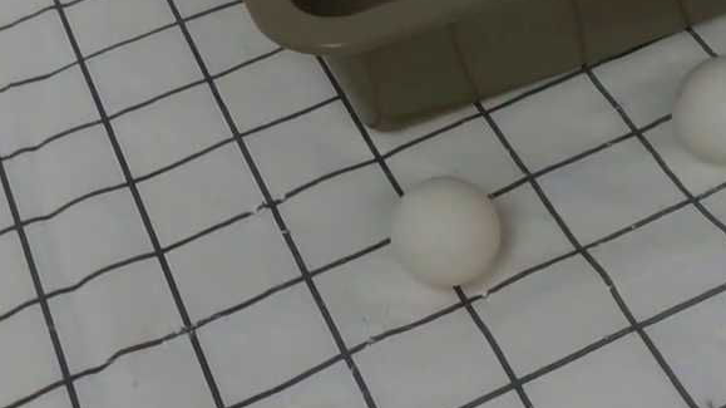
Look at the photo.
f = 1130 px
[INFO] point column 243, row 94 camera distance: 0.494 metres
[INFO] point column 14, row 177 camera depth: 0.483 metres
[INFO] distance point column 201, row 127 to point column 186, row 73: 0.034 metres
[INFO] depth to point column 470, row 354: 0.402 metres
